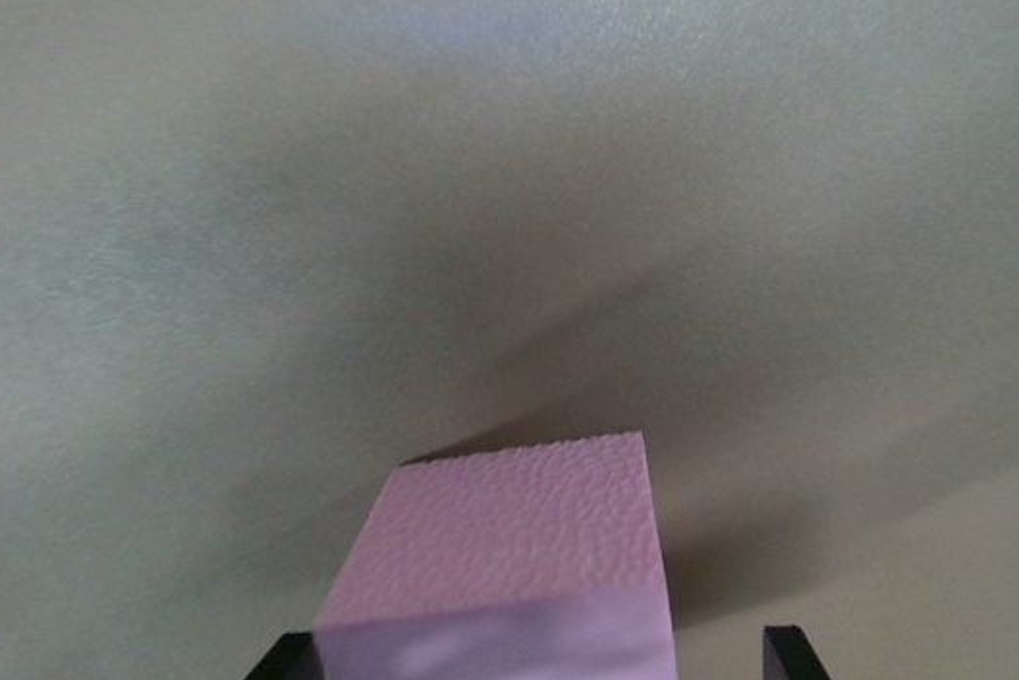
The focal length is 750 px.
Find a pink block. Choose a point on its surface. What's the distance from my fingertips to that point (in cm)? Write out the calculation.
Where the fingertips would meet: pixel (546, 638), depth: about 16.4 cm
Pink block: pixel (495, 628), depth: about 12.3 cm
Ahead = object depth - fingertip depth = 12.3 - 16.4 = -4.1 cm
Right of the fingertips: about -0.6 cm
Down from the fingertips: about -1.7 cm
Distance = sqrt(ahead^2 + right^2 + down^2) = sqrt((-4.1)^2 + (-0.6)^2 + (-1.7)^2) = 4.5 cm
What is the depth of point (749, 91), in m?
0.149
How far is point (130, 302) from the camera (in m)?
0.163
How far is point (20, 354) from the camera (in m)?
0.167
